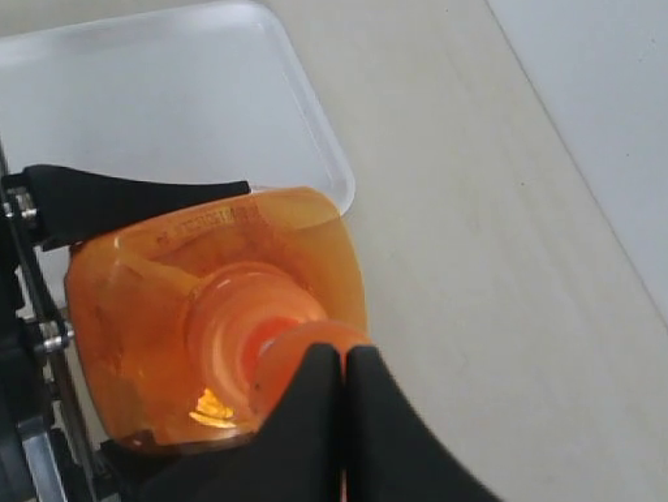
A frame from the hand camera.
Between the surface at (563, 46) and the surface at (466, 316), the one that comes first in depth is the surface at (466, 316).
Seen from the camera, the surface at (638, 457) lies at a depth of 0.382 m.
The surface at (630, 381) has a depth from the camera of 0.399 m.
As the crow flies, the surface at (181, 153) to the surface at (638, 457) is 0.327 m.
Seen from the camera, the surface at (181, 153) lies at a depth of 0.396 m.
